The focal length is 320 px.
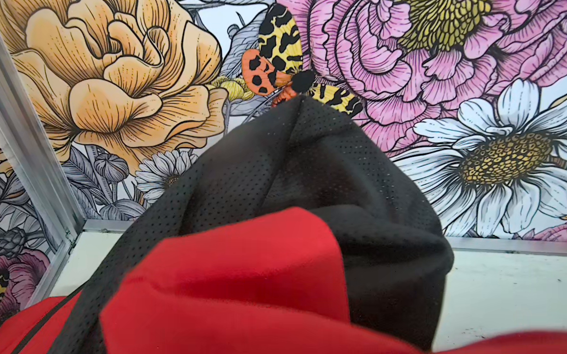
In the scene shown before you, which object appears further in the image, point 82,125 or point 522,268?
point 522,268

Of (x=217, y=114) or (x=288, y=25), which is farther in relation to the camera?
(x=217, y=114)

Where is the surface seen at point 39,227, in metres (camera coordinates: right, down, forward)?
(-0.375, 0.071, 0.447)

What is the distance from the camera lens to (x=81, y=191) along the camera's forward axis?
19.07 inches

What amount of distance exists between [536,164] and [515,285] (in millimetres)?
158

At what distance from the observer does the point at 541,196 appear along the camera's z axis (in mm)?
519

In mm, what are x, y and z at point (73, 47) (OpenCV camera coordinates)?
(-246, -140, 362)

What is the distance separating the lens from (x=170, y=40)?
1.213 ft

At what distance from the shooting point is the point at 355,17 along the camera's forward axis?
0.368 meters

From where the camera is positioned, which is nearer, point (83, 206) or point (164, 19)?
point (164, 19)

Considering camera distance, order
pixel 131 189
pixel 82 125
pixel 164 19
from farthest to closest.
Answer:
1. pixel 131 189
2. pixel 82 125
3. pixel 164 19

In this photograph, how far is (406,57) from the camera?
39.5cm

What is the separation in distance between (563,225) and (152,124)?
64.4cm

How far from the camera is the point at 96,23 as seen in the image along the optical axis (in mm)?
351

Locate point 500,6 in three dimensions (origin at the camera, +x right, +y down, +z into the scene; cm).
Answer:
(21.4, -15.7, 36.9)

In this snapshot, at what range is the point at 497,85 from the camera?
41.7 cm

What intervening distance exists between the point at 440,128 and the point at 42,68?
0.501 metres

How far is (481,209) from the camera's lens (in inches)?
20.97

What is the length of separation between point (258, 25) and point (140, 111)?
182mm

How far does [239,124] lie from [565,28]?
0.360 m

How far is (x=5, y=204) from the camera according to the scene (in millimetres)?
382

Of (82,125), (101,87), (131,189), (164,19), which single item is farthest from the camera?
(131,189)

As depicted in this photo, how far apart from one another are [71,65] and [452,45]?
0.436 m
